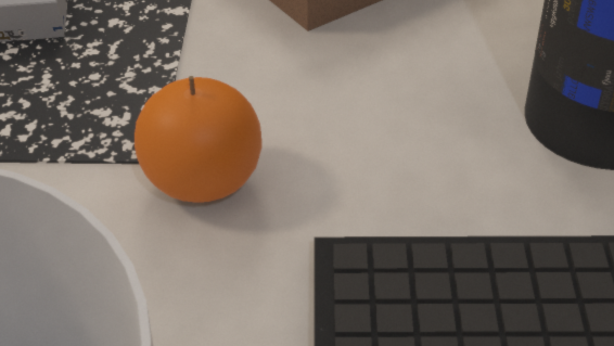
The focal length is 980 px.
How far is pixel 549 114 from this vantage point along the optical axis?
53.7 centimetres

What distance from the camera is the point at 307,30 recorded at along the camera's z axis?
63.5 cm

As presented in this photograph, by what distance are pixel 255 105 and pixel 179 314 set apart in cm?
16.1

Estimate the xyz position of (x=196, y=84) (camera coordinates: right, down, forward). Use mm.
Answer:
(-56, -45, 498)

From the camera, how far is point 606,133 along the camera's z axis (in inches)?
20.47

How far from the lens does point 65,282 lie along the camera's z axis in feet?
1.300

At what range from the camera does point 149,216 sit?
1.687 ft

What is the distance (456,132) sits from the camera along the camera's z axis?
0.561 m

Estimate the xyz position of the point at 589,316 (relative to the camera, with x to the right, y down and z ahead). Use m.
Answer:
(0.128, 0.065, 0.440)

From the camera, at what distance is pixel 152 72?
60.3 cm

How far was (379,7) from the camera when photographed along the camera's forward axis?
656 mm

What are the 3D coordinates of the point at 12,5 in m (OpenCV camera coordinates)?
(-0.183, -0.104, 0.611)

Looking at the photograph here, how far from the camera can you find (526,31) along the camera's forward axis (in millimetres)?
633
